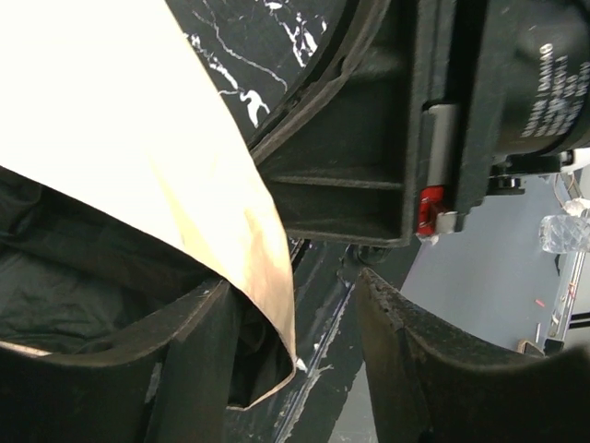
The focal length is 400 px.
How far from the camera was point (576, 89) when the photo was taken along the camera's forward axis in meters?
0.126

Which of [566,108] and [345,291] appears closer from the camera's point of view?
[566,108]

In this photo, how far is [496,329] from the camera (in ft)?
1.777

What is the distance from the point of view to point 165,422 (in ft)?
0.224

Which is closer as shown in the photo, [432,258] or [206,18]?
[206,18]

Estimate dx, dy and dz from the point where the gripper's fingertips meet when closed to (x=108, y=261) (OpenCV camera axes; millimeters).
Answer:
(-106, 4, 78)

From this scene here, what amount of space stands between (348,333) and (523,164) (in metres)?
0.203

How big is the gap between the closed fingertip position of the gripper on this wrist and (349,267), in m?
0.229

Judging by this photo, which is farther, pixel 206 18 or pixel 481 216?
pixel 481 216

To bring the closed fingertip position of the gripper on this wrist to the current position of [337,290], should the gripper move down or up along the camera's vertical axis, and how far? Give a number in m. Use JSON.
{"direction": "down", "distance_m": 0.043}

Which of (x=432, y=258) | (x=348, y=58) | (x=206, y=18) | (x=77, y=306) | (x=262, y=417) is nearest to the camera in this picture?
(x=348, y=58)

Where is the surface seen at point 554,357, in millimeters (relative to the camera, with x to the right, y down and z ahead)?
(25, 13, 37)

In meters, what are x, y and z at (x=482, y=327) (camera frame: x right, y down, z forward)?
(0.249, 0.140, 0.518)

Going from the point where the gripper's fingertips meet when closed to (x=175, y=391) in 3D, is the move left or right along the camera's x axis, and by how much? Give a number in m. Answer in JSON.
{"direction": "left", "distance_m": 0.023}

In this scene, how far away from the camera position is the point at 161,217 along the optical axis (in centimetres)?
11.7

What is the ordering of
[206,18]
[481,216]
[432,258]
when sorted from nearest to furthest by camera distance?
[206,18]
[432,258]
[481,216]

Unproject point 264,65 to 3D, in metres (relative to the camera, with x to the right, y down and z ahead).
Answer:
(-0.024, -0.124, 0.318)

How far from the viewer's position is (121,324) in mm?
244

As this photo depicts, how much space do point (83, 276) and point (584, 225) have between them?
667 millimetres

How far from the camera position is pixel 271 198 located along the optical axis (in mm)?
146

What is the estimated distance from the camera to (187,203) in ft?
0.403

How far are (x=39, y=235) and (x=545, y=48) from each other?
242mm

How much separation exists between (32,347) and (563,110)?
0.271 m

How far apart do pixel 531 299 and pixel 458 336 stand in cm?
63.8

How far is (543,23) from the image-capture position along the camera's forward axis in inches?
4.74

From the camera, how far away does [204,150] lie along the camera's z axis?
0.129 meters

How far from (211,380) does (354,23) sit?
4.43 inches
